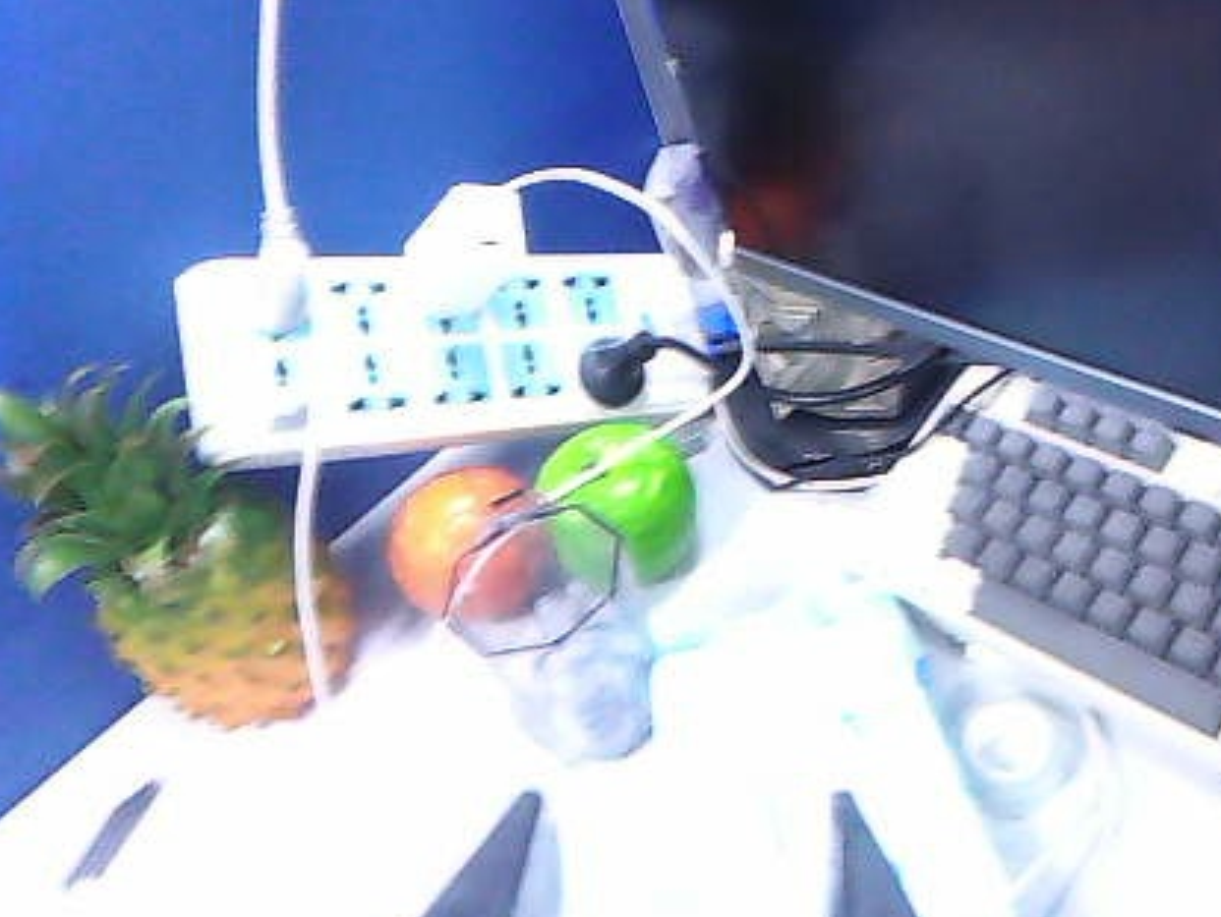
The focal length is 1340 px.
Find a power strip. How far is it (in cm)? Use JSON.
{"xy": [411, 358], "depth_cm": 67.6}
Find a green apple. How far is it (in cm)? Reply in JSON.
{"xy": [638, 496], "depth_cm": 65.9}
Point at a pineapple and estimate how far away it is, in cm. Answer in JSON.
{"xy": [181, 549], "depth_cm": 59.6}
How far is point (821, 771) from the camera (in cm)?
54.7
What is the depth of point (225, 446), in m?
0.609
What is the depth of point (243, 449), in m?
0.613
